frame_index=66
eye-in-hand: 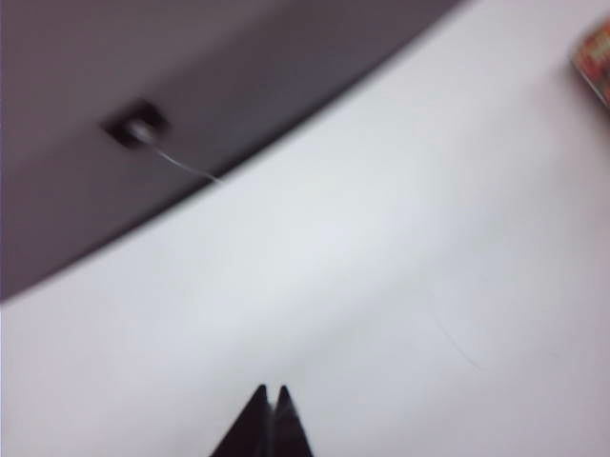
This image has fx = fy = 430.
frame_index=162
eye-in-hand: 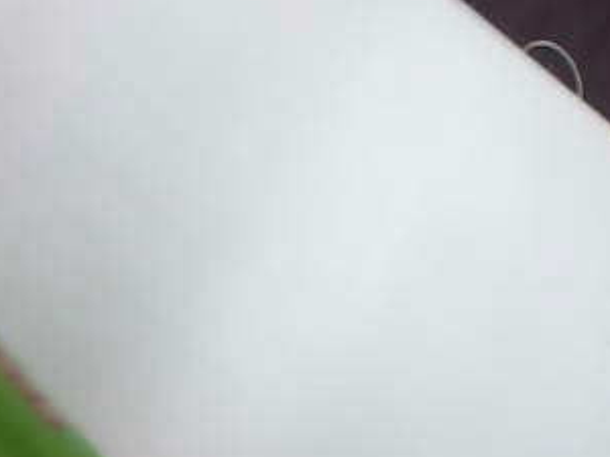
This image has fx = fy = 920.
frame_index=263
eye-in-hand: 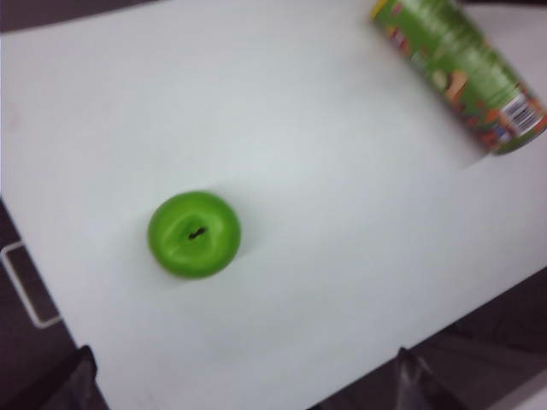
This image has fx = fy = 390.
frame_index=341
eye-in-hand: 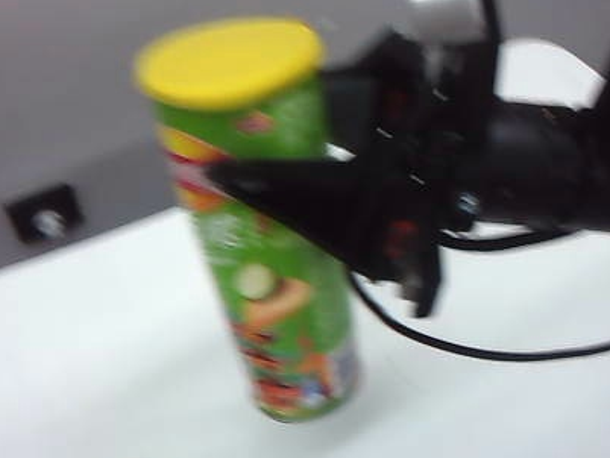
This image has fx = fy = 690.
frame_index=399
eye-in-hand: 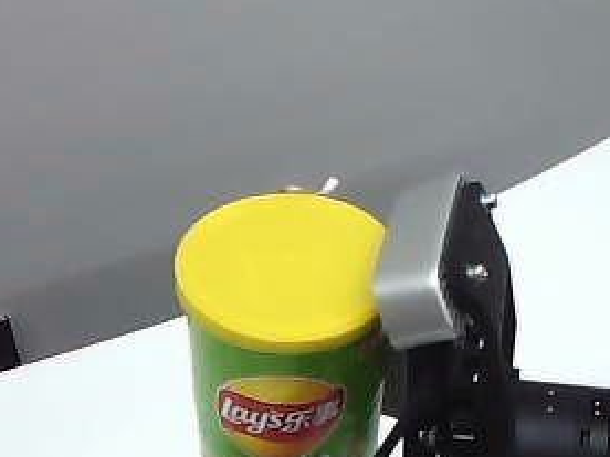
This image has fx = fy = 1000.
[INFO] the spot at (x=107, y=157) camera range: 92.8 cm
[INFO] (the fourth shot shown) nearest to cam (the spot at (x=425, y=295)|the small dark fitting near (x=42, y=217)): the spot at (x=425, y=295)
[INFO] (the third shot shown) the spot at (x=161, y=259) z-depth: 32.3 cm
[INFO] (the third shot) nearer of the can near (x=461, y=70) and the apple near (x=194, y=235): the apple
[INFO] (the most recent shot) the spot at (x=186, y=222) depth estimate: 101.6 cm
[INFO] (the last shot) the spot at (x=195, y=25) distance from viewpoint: 88.1 cm
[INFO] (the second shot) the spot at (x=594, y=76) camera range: 98.6 cm
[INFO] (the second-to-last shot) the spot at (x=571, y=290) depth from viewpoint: 52.7 cm
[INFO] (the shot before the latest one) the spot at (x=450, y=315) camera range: 51.0 cm
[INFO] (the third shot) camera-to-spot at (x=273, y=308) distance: 39.3 cm
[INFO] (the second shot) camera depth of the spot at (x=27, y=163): 16.2 cm
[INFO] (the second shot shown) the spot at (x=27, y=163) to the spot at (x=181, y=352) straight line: 4.0 cm
